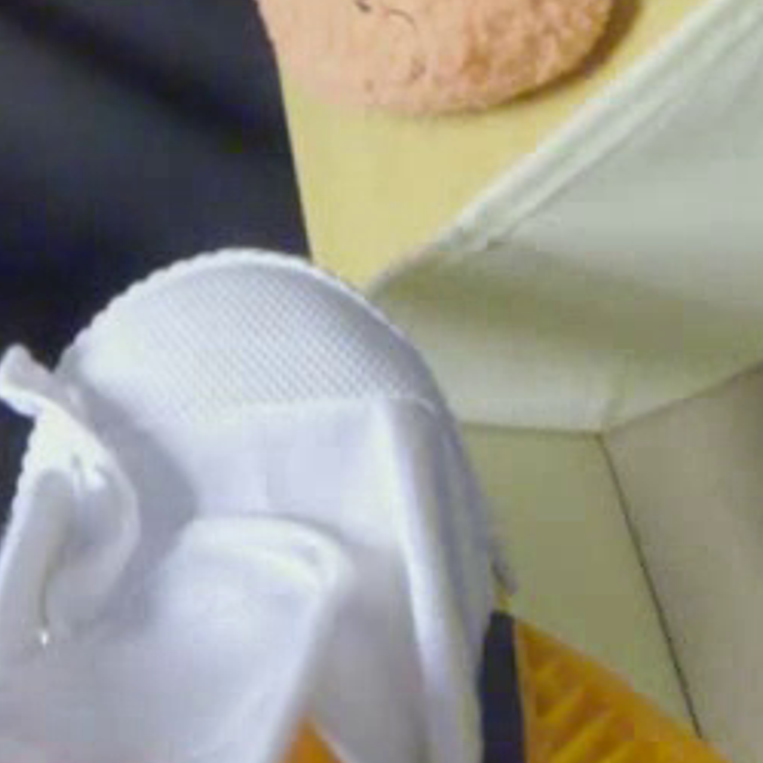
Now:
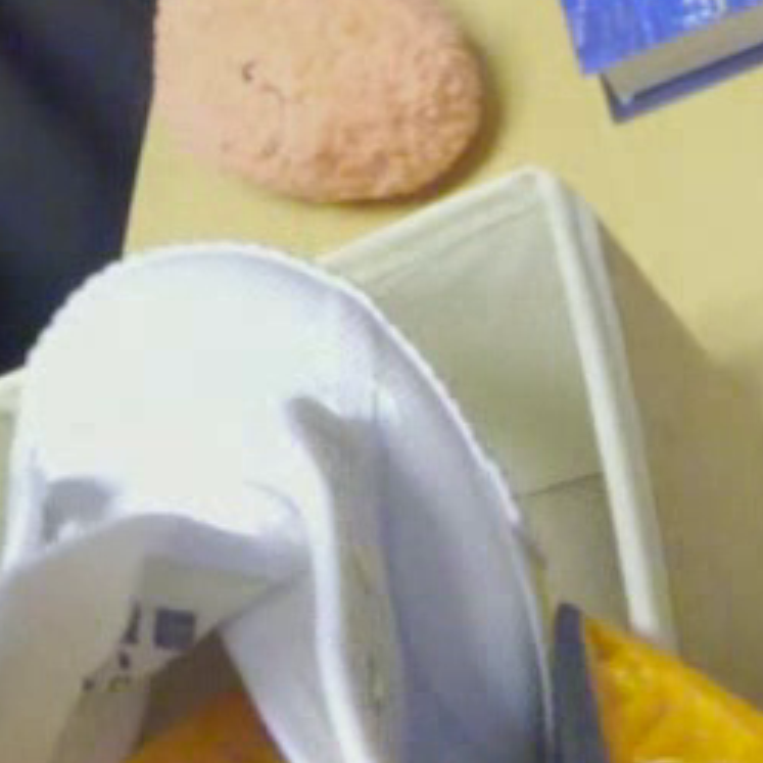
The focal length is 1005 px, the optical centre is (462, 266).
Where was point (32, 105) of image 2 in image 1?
[159, 112]
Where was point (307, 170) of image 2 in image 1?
[462, 78]
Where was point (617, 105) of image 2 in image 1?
out of view
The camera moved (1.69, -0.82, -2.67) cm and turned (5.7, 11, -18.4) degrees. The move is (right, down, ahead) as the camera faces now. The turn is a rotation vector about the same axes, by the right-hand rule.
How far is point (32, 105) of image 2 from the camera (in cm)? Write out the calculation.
Same point in image 1: (159, 112)
Lens distortion: too large to triangulate
Depth by eye ≈ 73.6 cm
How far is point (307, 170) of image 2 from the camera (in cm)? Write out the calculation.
Same point in image 1: (462, 78)
Lens distortion: too large to triangulate
Depth by eye ≈ 42.7 cm
